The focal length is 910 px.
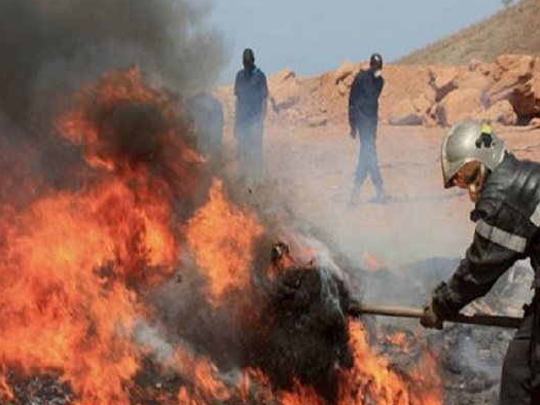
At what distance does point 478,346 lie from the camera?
7.03 m

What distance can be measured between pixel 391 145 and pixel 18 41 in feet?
44.6

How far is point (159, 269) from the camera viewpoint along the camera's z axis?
6.11 meters

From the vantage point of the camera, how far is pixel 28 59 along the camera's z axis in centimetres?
704

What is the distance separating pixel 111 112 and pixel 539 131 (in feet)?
47.5

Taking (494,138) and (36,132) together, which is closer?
(494,138)

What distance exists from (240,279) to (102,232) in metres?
1.05

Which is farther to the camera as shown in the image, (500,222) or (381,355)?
(381,355)

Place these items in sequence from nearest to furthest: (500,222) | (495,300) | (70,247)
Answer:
(500,222)
(70,247)
(495,300)

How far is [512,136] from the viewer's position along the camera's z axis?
18.9 meters

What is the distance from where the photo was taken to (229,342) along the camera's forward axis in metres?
5.76

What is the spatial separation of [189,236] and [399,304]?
6.82ft

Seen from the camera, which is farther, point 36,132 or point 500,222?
point 36,132

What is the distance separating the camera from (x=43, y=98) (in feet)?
22.0

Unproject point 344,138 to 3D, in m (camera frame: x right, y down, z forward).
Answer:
(1.67, -1.45, 20.72)

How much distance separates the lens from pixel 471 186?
5.34m

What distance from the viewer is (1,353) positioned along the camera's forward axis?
5.78 meters

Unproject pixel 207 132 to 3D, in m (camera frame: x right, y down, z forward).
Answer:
(-0.55, -0.62, 8.02)

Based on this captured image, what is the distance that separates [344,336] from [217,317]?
0.82 meters

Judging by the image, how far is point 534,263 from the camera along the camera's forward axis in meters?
5.20

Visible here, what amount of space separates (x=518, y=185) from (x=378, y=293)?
8.39ft

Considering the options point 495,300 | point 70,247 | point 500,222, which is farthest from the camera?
point 495,300

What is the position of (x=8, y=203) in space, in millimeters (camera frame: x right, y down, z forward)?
(-1837, 3, 6355)
